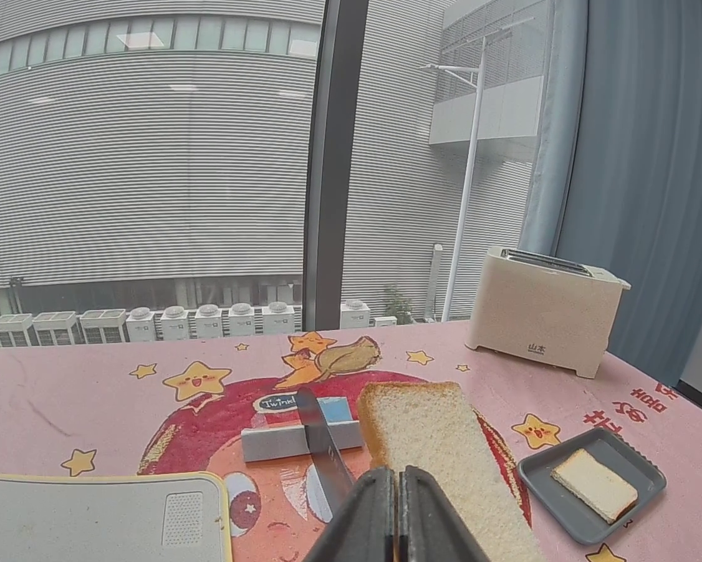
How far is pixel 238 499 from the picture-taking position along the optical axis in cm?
23.6

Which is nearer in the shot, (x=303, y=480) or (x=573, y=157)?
(x=303, y=480)

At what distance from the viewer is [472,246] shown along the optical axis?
3.104 feet

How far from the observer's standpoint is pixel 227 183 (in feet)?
2.408

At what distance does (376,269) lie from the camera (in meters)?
0.886

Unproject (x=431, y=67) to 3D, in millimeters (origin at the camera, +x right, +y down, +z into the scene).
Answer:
(193, -554, 755)

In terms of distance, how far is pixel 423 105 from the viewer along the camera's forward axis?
78.2 cm

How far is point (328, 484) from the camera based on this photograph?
23.6 centimetres

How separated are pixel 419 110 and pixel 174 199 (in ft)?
2.062

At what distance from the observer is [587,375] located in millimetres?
438

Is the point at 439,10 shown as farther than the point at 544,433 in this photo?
Yes

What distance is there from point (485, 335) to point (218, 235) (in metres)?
0.626

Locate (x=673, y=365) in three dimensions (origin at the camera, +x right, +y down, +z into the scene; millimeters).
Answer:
(1907, 464, 1372)

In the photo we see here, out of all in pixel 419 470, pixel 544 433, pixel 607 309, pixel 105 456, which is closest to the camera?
pixel 419 470

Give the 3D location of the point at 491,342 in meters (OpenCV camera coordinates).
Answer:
(0.229, 0.100, 0.500)

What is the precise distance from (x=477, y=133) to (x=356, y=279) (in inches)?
20.99

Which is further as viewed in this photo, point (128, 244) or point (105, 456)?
point (128, 244)

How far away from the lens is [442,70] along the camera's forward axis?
764 millimetres

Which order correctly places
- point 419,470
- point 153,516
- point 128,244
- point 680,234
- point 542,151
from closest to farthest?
point 419,470, point 153,516, point 128,244, point 542,151, point 680,234

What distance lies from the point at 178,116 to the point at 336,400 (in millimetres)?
689

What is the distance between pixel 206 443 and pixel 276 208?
590 millimetres

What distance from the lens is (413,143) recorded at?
2.650ft

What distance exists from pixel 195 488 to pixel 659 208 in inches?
61.19
